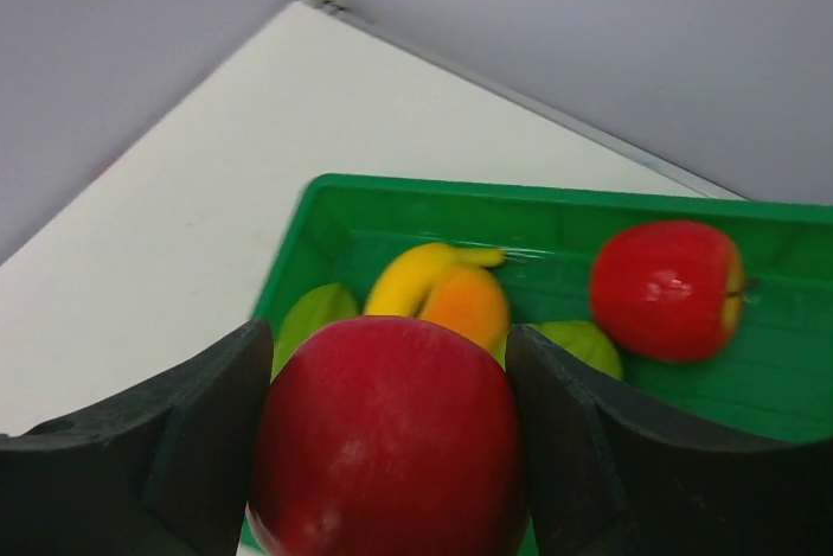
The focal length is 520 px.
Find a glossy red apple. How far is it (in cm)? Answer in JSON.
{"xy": [390, 451], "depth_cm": 9.8}
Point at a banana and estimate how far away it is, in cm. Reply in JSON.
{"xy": [411, 275], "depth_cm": 34.5}
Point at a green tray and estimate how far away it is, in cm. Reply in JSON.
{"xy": [802, 384], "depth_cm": 28.0}
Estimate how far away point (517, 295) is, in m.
0.35
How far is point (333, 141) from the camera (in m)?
0.49
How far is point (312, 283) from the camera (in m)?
0.38
